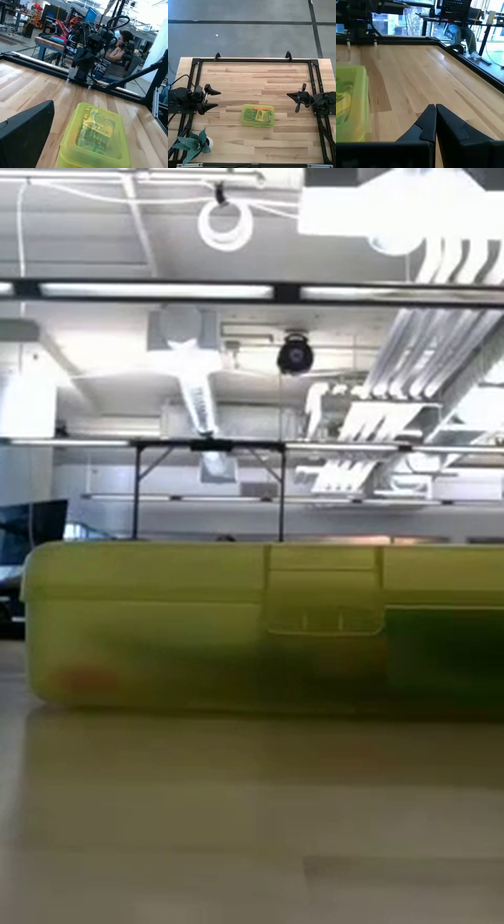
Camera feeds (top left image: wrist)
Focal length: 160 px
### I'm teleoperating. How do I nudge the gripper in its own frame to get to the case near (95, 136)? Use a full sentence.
To touch the case near (95, 136), the robot must shift its gripper 2.3 cm left, 16.3 cm down and 17.1 cm forward.

